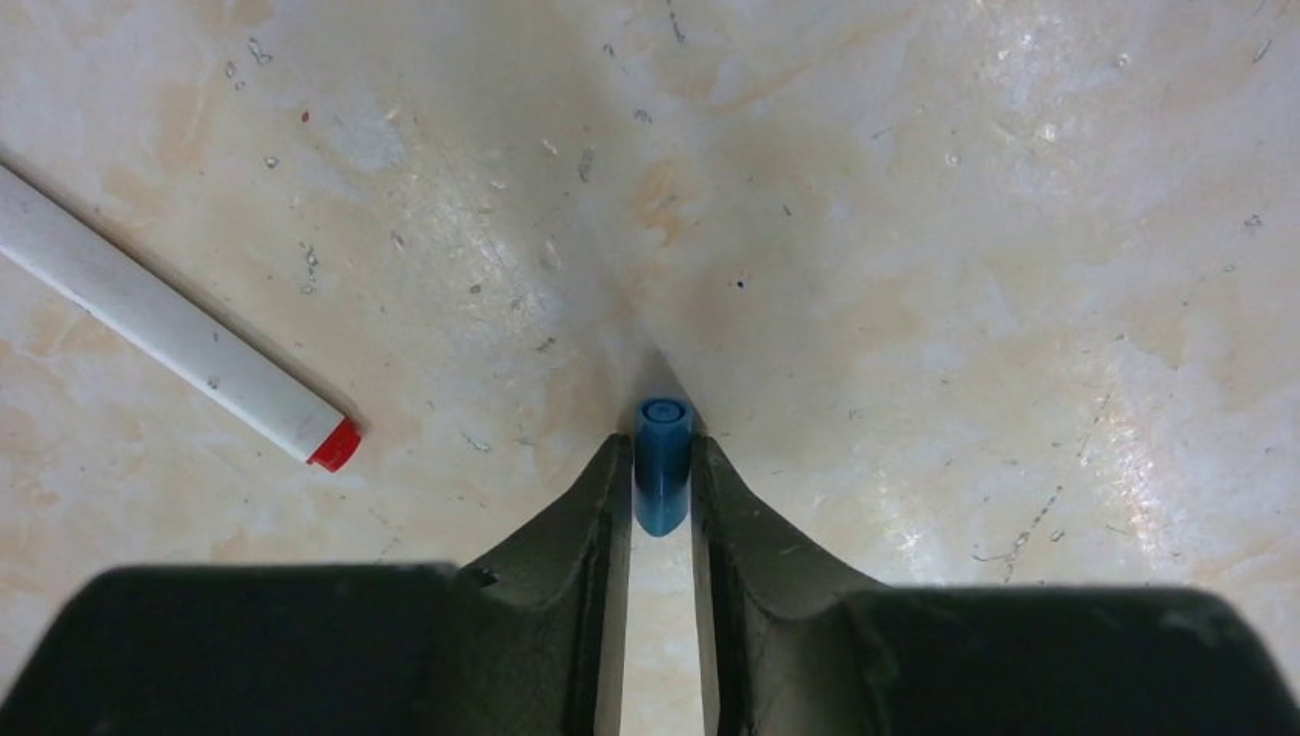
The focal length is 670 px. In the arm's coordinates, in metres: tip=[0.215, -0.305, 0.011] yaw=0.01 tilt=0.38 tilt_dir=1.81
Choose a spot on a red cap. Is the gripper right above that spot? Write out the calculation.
Red cap: at (336, 451)
Spot straight below the gripper: (661, 454)
Gap right in the picture ≈ -0.073 m
Gap up in the picture ≈ 0.000 m
Picture right, in the arm's axes = (cos(yaw), sin(yaw)) = (cos(0.01), sin(0.01)) = (1.000, 0.010)
Picture up, in the arm's axes = (-sin(yaw), cos(yaw)) = (-0.010, 1.000)
Move = gap right * picture right + gap up * picture up = -0.073 * (1.000, 0.010) + 0.000 * (-0.010, 1.000) = (-0.073, -0.001) m
Target = tip + move = (0.215, -0.305) + (-0.073, -0.001) = (0.142, -0.306) m
Distance to move = sqrt((-0.073)^2 + (-0.001)^2) = 0.073 m
Lined up (within 0.02 m)? 0.073 >= 0.02, so no
